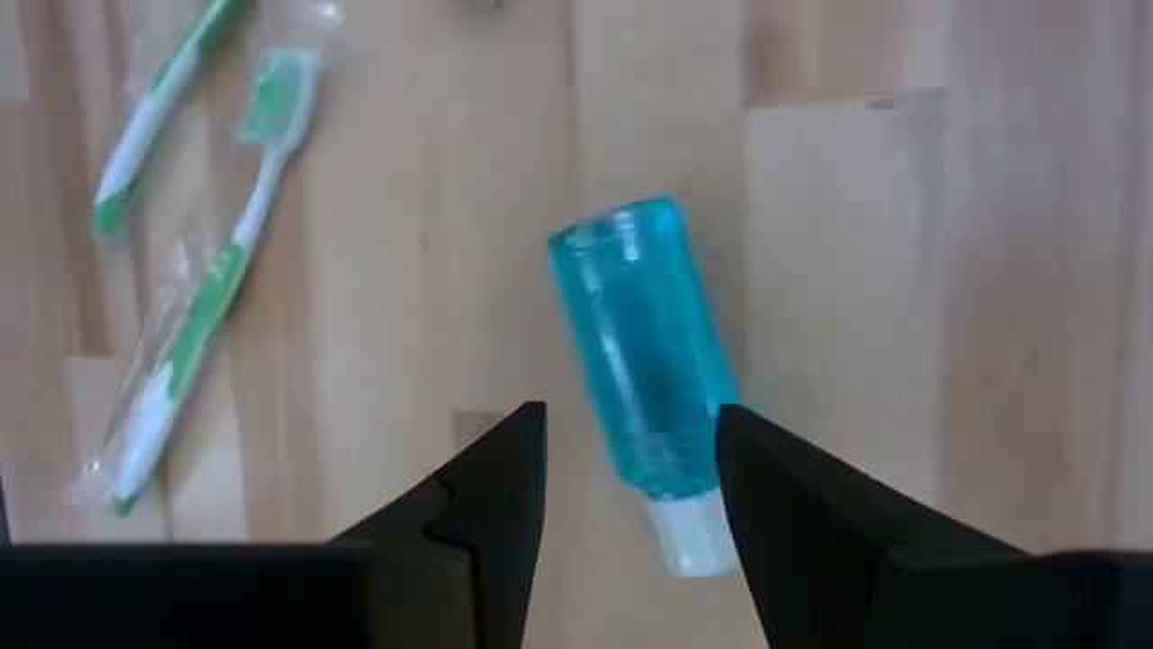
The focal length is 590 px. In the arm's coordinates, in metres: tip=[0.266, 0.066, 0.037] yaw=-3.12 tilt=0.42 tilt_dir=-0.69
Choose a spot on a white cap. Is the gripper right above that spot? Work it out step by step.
White cap: pixel (690, 521)
Where the gripper would land: (657, 399)
Error right in the picture ≈ 0.008 m
Error up in the picture ≈ -0.030 m
Picture right, in the arm's axes = (cos(yaw), sin(yaw)) = (cos(-3.12), sin(-3.12)) = (-1.000, -0.022)
Picture up, in the arm's axes = (-sin(yaw), cos(yaw)) = (0.022, -1.000)
Move = error right × picture right + error up × picture up = 0.008 × (-1.000, -0.022) + (-0.030) × (0.022, -1.000) = (-0.009, 0.030) m
Goal = tip + move = (0.266, 0.066) + (-0.009, 0.030) = (0.257, 0.096) m
Length of the move = √((-0.009)² + 0.030²) = 0.031 m
Lined up (within 0.02 m)? 0.031 ≥ 0.02, so no
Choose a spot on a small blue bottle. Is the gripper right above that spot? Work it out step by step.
Small blue bottle: pixel (658, 377)
Where the gripper would land: (657, 399)
Error right in the picture ≈ 0.000 m
Error up in the picture ≈ 0.005 m
Picture right, in the arm's axes = (cos(yaw), sin(yaw)) = (cos(-3.12), sin(-3.12)) = (-1.000, -0.022)
Picture up, in the arm's axes = (-sin(yaw), cos(yaw)) = (0.022, -1.000)
Move = error right × picture right + error up × picture up = 0.000 × (-1.000, -0.022) + 0.005 × (0.022, -1.000) = (0.000, -0.005) m
Goal = tip + move = (0.266, 0.066) + (0.000, -0.005) = (0.266, 0.061) m
Length of the move = √(0.000² + (-0.005)²) = 0.005 m
Lined up (within 0.02 m)? 0.005 < 0.02, so yes
